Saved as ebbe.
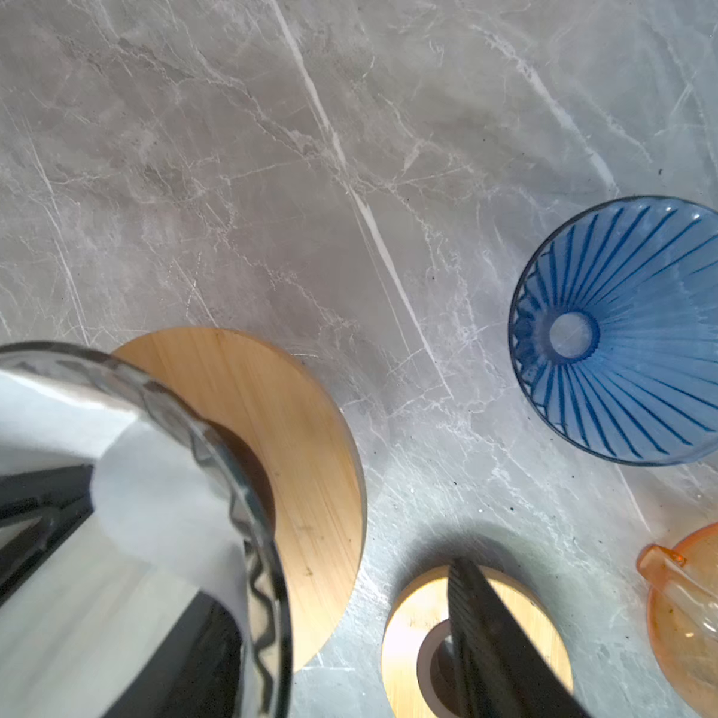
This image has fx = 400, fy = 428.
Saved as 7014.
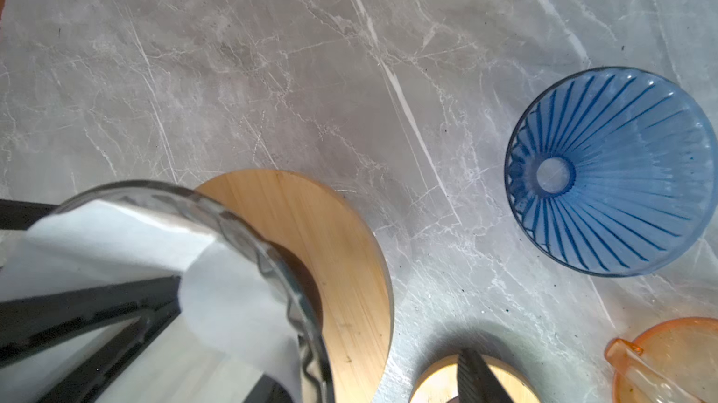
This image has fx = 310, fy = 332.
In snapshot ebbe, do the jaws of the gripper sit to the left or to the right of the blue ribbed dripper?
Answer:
left
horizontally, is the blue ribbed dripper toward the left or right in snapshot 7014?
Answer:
right
